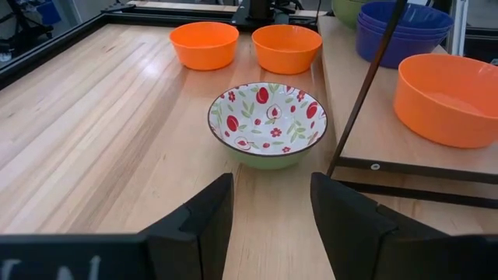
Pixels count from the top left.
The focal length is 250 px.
<question>Is the orange bowl at column 451, row 98 closer to the image's left edge than to its right edge?
a. no b. yes</question>
<answer>a</answer>
<question>Should someone who says the thin black bar appears right of the gripper in the wrist camera view be corrected?
a. no b. yes</question>
<answer>a</answer>
<question>Ignoring the half of the frame that the thin black bar is missing from, which half remains to look at, right or left?
a. right b. left</question>
<answer>a</answer>
